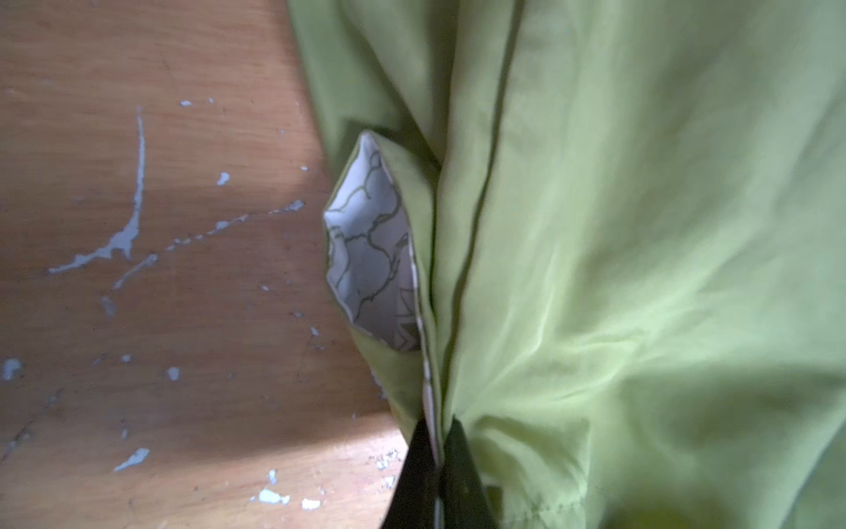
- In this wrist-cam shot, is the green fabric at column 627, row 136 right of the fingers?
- yep
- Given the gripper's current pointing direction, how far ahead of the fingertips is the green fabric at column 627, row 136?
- 4.1 centimetres
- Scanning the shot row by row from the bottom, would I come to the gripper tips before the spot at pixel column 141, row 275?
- yep
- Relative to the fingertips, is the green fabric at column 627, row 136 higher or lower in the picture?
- higher
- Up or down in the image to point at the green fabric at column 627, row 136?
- up
